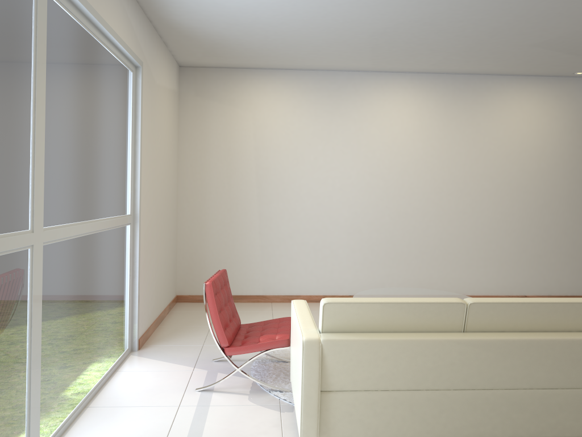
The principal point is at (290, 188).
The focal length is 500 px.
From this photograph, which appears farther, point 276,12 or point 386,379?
point 276,12

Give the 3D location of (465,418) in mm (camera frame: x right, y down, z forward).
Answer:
(945, 1240, 2720)

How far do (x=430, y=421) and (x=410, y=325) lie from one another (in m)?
0.53

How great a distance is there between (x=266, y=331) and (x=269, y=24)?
9.84ft

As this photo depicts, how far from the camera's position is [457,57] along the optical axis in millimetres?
6244

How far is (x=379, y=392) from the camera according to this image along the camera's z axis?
2.66 meters

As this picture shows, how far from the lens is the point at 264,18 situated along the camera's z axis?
16.2ft

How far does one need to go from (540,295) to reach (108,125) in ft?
20.3

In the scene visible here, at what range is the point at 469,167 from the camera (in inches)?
277

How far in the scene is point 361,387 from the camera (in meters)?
2.65

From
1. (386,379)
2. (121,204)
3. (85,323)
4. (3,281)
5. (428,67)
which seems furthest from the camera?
(428,67)

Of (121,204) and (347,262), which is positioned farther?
(347,262)

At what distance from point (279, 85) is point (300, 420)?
16.4 ft

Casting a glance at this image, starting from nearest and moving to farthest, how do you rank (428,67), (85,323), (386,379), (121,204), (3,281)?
1. (3,281)
2. (386,379)
3. (85,323)
4. (121,204)
5. (428,67)

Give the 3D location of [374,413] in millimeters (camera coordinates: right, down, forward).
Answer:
(447, 1197, 2684)

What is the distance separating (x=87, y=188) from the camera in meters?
3.49

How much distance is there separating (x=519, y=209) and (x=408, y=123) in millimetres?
1978

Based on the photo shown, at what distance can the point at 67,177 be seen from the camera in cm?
313

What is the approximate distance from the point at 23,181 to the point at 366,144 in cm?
505

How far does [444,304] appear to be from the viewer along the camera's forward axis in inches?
105

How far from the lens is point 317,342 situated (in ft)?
8.49

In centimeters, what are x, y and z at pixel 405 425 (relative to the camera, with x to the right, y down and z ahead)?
(62, 127, 271)

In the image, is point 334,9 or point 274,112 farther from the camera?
point 274,112
